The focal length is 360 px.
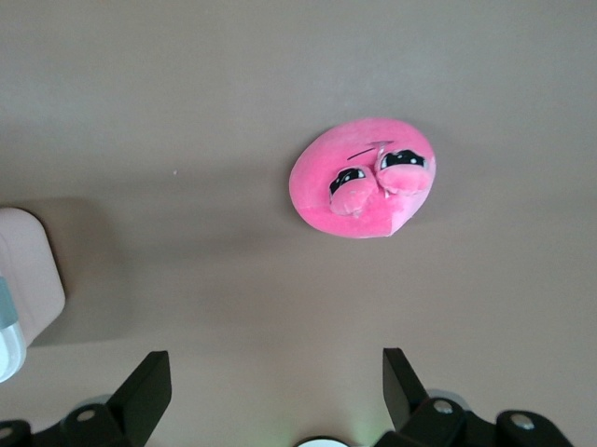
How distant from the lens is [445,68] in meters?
0.50

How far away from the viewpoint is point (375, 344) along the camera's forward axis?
62.6cm

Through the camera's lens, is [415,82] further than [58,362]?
No

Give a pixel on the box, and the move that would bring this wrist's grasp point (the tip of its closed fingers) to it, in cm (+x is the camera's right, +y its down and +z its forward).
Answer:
[27,270], offset (-37.7, 0.5, 34.4)

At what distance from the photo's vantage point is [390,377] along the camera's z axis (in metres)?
0.14

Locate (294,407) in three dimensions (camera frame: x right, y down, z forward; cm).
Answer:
(-1.2, 34.0, 66.8)

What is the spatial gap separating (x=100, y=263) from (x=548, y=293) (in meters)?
0.74

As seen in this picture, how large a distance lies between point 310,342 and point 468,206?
34.4 centimetres

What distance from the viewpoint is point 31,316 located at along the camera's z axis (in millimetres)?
504

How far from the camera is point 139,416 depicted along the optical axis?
0.399 ft

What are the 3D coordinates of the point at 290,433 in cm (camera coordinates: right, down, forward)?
(-1.9, 40.0, 68.6)

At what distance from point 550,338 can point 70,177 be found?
83.4cm

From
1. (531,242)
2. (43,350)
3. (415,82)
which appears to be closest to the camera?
(415,82)

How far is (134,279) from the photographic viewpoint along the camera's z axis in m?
0.60

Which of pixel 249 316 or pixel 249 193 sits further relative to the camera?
pixel 249 316

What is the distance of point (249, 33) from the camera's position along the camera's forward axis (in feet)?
1.61

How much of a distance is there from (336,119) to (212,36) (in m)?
0.20

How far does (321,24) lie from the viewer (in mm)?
485

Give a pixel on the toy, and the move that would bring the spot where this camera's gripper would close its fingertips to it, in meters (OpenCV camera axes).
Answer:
(363,182), offset (0.073, -0.103, 0.198)
